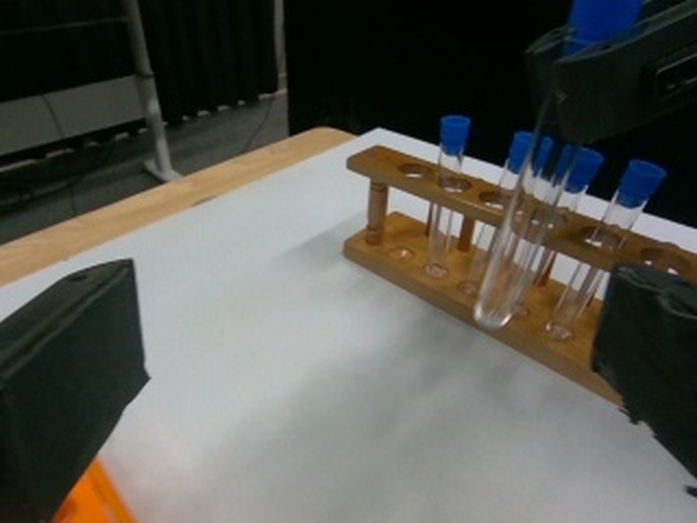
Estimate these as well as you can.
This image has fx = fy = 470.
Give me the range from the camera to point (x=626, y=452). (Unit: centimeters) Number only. 25.1
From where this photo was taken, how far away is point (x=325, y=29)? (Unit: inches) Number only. 51.0
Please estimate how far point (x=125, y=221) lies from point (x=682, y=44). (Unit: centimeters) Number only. 45.1
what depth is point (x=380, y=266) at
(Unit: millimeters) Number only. 359
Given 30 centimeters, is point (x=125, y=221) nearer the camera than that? no
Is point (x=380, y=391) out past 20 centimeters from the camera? yes
